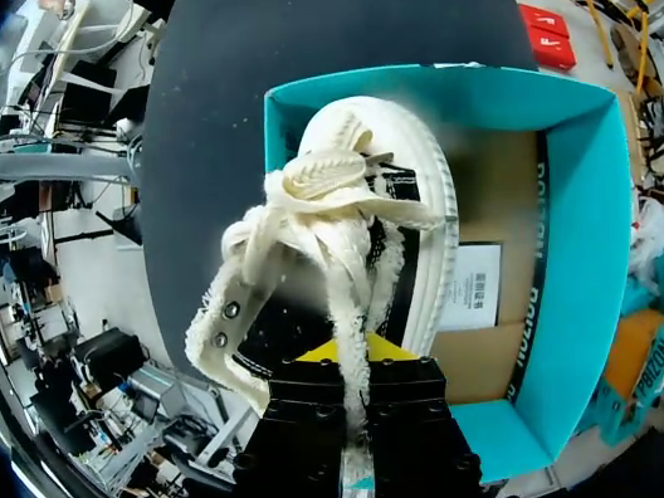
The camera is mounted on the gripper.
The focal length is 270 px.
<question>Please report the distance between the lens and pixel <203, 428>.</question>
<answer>It's roughly 1521 millimetres from the lens.</answer>
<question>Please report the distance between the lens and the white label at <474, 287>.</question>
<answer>It's roughly 291 millimetres from the lens.</answer>
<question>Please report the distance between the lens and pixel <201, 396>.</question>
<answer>It's roughly 1434 millimetres from the lens.</answer>
